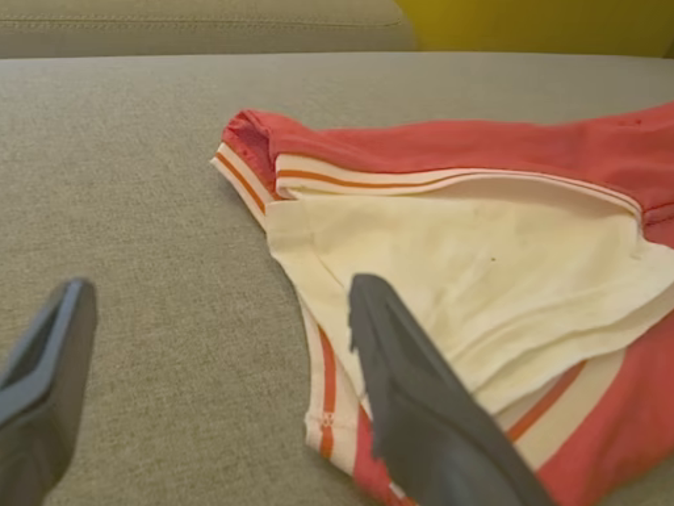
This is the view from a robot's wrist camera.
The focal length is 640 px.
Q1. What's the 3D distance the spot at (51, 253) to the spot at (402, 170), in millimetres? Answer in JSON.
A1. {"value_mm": 153}

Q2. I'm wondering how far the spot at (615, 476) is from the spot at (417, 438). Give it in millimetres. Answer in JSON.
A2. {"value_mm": 159}

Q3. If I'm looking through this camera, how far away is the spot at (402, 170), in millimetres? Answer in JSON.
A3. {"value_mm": 292}

